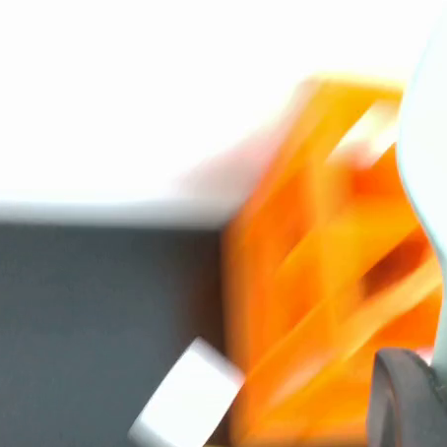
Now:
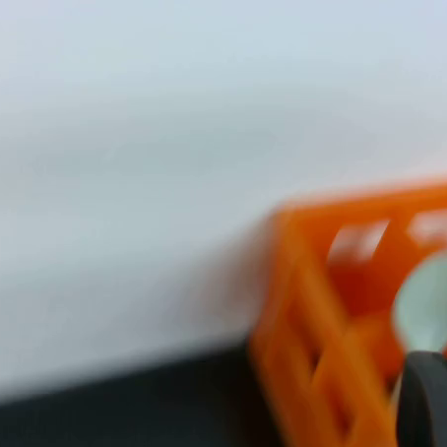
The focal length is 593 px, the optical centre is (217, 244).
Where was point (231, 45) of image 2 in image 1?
out of view
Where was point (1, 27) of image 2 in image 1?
out of view
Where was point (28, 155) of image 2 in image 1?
out of view
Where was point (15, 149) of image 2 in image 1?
out of view
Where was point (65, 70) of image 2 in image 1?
out of view
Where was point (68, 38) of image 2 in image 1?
out of view
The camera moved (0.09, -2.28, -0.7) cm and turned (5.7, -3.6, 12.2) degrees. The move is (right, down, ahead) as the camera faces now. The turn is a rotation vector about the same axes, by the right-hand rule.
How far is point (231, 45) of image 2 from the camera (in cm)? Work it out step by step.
Match in image 1: out of view, so can't triangulate
Estimated depth ≈ 22.0 cm
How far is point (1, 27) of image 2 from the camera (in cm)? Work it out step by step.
Match in image 1: out of view, so can't triangulate
Estimated depth ≈ 18.9 cm
